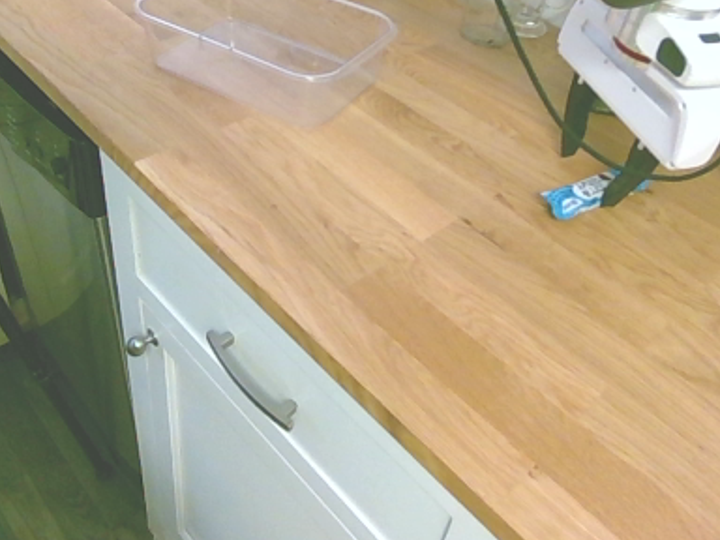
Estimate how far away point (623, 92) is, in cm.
65.6
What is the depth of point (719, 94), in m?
0.578
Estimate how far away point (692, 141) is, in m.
0.587
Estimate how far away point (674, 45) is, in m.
0.571
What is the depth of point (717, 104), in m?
0.577
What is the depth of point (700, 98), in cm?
57.3
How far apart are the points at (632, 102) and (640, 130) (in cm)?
2.6
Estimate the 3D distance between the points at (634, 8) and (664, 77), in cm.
9.6
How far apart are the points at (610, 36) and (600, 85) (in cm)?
4.6
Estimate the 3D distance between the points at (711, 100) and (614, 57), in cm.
11.1
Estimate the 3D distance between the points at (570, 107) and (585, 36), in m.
0.080
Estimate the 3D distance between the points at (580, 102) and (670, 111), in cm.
12.8
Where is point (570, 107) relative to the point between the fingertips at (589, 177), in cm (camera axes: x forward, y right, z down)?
0.0, -1.9, -7.1
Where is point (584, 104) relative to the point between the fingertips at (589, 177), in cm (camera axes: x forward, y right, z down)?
-1.6, -1.1, -7.3
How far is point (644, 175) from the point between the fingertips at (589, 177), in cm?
7.8
